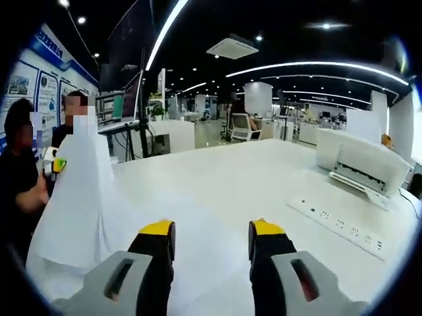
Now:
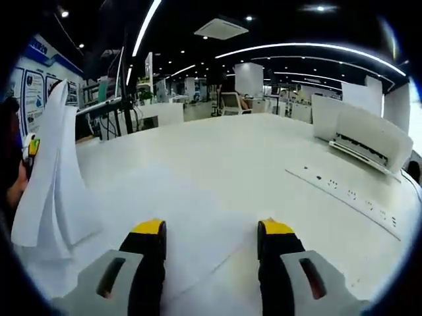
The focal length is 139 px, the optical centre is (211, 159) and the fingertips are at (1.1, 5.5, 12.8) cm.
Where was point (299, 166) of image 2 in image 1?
[297, 200]
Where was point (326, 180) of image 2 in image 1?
[319, 211]
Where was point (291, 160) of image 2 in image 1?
[290, 192]
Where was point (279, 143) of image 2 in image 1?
[283, 176]
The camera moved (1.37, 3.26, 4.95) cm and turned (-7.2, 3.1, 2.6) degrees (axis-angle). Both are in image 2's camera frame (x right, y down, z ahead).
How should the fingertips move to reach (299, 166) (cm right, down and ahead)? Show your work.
In image 1: (297, 200)
Lens distortion: too large to triangulate
Estimated depth ≈ 21.6 cm
Right of the camera ≈ 16.1 cm
Down from the camera ≈ 1.3 cm
From the fingertips = (right, down, depth) − fingertips = (16.1, 1.3, 21.6) − (1.1, 5.5, 12.8) = (15.0, -4.2, 8.8) cm
Between the fingers? no
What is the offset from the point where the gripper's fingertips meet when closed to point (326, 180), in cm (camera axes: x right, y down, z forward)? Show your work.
In image 1: (319, 211)
Lens distortion: too large to triangulate
Estimated depth ≈ 17.4 cm
Right of the camera ≈ 19.6 cm
Down from the camera ≈ 3.5 cm
From the fingertips = (right, down, depth) − fingertips = (19.6, 3.5, 17.4) − (1.1, 5.5, 12.8) = (18.5, -2.0, 4.6) cm
Between the fingers? no
